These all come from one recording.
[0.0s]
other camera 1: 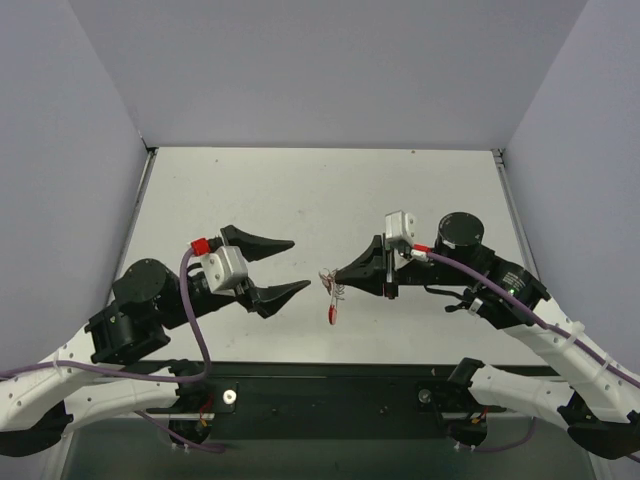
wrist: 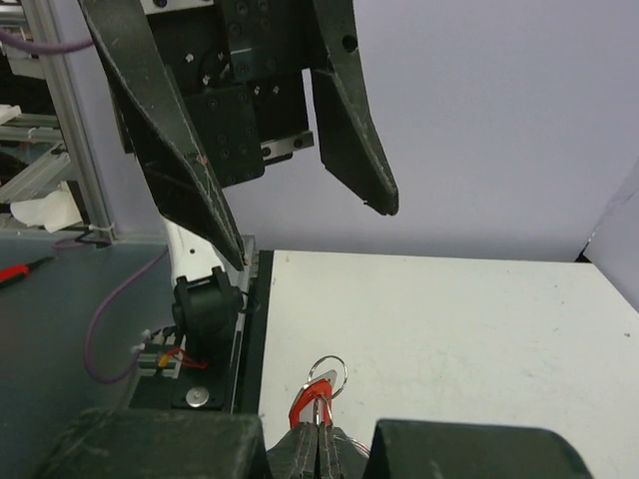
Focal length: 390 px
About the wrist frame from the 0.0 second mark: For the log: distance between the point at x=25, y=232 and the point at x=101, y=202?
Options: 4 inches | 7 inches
7 inches
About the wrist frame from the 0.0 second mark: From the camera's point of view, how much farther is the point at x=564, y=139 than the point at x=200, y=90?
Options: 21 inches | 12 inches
21 inches
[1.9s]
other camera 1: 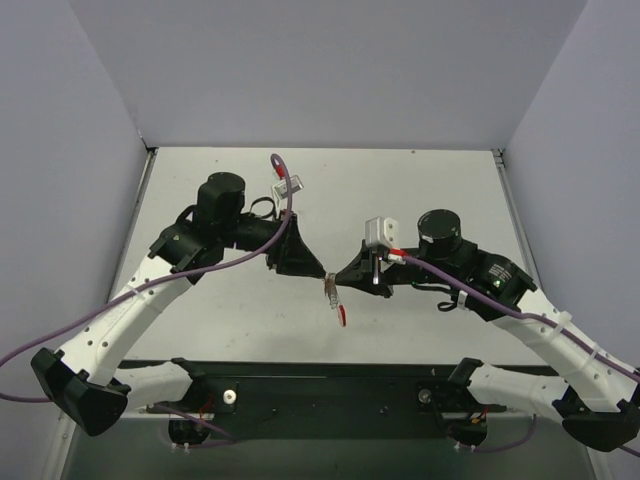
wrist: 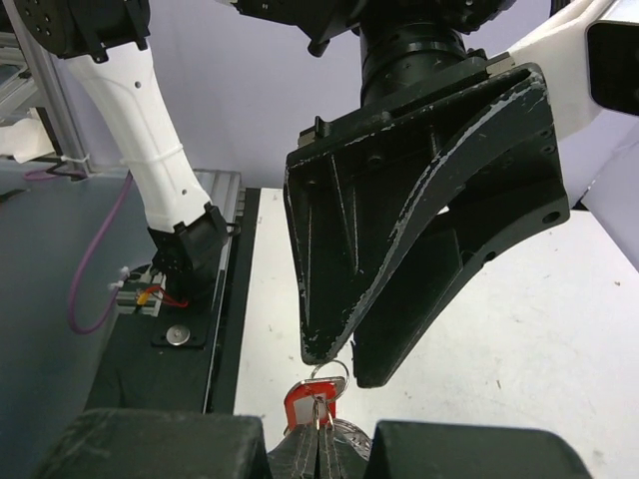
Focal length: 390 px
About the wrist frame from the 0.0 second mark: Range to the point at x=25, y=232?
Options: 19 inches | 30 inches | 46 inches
30 inches
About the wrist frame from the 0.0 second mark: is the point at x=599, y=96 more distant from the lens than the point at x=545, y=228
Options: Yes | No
No
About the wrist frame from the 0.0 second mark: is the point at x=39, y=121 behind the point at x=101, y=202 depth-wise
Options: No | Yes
Yes
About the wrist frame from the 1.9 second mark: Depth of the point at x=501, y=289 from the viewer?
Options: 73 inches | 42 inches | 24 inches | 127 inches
24 inches
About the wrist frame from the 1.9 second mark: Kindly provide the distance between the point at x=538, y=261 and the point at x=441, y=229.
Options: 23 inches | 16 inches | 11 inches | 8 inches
23 inches
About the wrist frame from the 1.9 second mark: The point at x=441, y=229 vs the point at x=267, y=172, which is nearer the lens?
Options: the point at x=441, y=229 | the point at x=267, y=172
the point at x=441, y=229
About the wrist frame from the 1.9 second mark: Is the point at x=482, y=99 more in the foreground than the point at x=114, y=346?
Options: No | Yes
Yes
